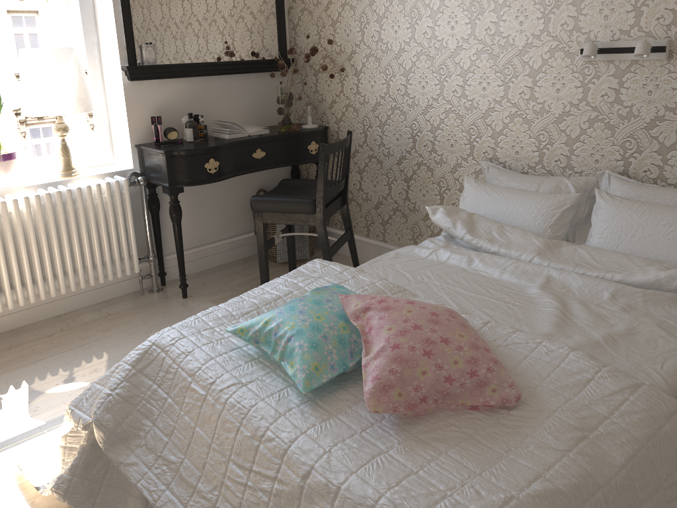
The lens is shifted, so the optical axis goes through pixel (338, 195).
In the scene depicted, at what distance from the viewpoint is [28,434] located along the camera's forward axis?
207 centimetres

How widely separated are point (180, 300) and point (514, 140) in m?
1.91

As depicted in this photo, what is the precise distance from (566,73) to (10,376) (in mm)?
2671

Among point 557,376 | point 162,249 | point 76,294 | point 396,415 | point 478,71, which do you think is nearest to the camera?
point 396,415

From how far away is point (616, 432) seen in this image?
1172 millimetres

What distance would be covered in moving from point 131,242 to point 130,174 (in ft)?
1.23

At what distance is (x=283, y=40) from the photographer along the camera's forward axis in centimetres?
372

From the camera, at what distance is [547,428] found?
1.18 m

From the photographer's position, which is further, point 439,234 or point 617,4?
point 439,234

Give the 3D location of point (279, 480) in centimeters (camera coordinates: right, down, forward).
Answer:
(-12, 58, 119)

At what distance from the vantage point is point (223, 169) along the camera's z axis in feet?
10.2

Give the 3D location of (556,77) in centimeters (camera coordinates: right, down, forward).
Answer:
(93, -50, 249)

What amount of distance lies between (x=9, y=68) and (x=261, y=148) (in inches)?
52.4

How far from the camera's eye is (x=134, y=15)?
307 centimetres

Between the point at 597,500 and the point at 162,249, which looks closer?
the point at 597,500

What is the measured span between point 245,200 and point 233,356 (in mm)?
2255

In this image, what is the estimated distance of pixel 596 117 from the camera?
2.40m

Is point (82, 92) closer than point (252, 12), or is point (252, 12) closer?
point (82, 92)

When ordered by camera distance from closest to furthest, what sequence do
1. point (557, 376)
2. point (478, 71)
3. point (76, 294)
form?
point (557, 376), point (478, 71), point (76, 294)

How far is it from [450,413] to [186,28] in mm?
2694

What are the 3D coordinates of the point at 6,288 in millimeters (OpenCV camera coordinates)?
(-1540, 434, 2709)

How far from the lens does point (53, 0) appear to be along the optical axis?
3.04 m

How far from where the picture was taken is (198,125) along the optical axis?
3.26 m
